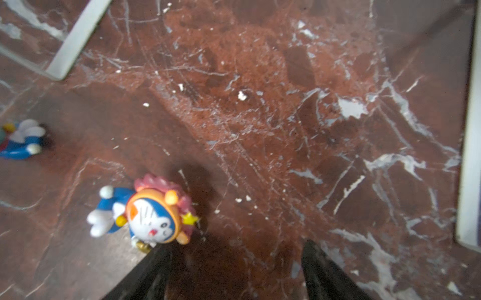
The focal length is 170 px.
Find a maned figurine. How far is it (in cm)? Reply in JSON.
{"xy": [156, 209], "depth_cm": 7.6}
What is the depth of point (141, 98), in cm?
11.4
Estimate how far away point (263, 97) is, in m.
0.118
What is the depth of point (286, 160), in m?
0.111
